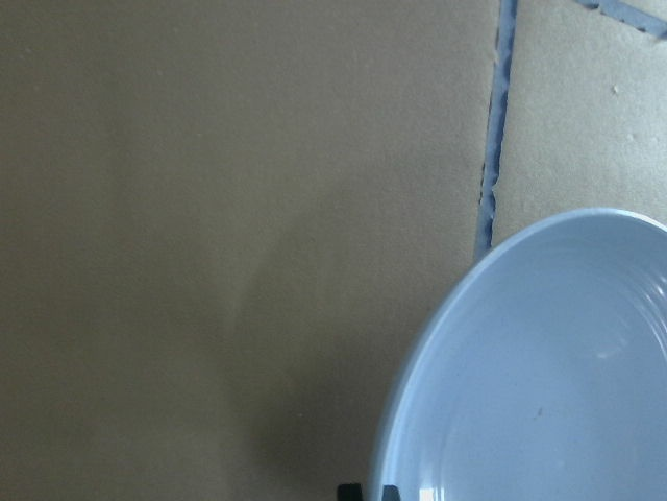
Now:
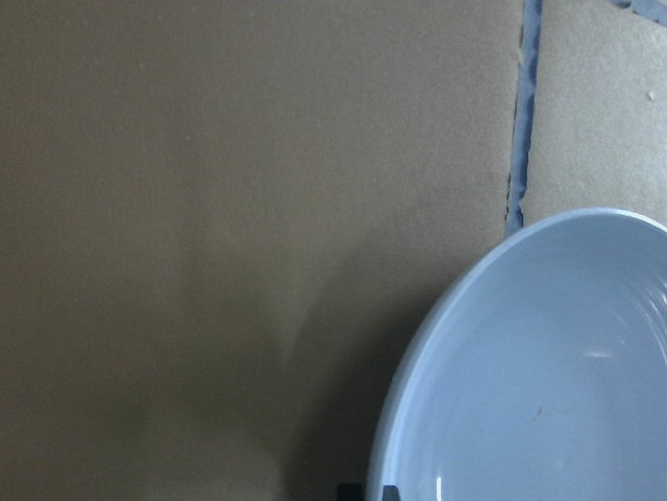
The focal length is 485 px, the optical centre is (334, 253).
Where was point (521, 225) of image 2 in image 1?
[493, 210]
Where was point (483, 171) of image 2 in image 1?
[459, 160]
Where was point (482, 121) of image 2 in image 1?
[459, 116]
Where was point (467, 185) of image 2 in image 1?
[445, 173]
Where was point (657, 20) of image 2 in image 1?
[622, 20]
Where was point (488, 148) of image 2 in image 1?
[464, 140]
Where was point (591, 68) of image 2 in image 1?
[560, 65]
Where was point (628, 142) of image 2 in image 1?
[593, 132]
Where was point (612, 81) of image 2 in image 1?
[580, 77]
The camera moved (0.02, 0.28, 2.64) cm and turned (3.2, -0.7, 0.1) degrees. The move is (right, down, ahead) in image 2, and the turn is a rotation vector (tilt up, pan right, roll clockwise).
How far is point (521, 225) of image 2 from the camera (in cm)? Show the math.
Match in image 1: (493, 210)
Lens distortion: small
Without the rotation = (493, 210) rotated by (-3.2, 0.7, -0.1) degrees = (499, 237)
Parallax in x = 499 - 521 = -22 px
Pixels from centre = 499 - 334 = 165 px
Depth = (focal length * move right - pixels from centre * move ahead) / parallax = (485 * 0.02 - 165 * 2.64) / (-22) = (9.7 - 435.6) / (-22) = -425.9 / (-22) = 19.4 cm
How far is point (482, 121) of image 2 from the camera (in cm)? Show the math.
Match in image 1: (459, 116)
Lens distortion: small
Without the rotation = (459, 116) rotated by (-3.2, 0.7, -0.1) degrees = (463, 144)
Parallax in y = 144 - 121 = 23 px
Pixels from centre = 144 - 253 = -109 px
Depth = (focal length * move down - pixels from centre * move ahead) / parallax = (485 * 0.28 - (-109) * 2.64) / 23 = (135.8 - (-287.76)) / 23 = 423.56 / 23 = 18.4 cm
